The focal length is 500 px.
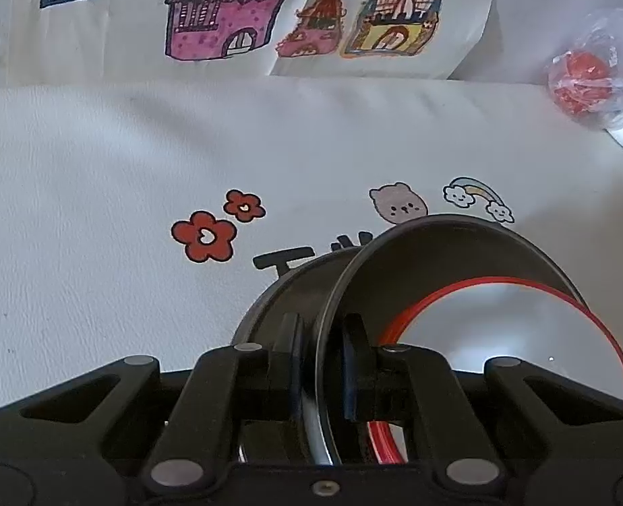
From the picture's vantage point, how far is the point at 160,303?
213mm

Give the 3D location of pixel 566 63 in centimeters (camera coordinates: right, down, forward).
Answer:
(27.9, -20.2, 47.4)

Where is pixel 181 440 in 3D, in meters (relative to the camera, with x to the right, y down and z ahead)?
(-0.019, 0.028, 0.069)

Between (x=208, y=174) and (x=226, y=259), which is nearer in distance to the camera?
(x=226, y=259)

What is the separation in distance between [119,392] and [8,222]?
6.64 inches

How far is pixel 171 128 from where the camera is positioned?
10.94 inches

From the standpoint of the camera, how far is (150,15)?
266 millimetres

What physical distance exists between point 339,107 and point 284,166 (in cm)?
8.5

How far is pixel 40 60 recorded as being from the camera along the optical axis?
0.821 ft

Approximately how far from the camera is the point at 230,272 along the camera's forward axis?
235 millimetres

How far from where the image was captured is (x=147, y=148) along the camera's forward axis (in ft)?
0.863

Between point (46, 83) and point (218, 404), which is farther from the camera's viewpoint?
point (46, 83)

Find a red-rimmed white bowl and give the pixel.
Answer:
(522, 348)

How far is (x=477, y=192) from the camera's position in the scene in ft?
1.128

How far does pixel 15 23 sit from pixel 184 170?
13.1cm

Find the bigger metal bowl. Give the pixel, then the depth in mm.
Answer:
(427, 273), 175 mm

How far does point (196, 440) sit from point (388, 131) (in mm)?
314

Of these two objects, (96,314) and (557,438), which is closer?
(557,438)

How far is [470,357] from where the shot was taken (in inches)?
6.51
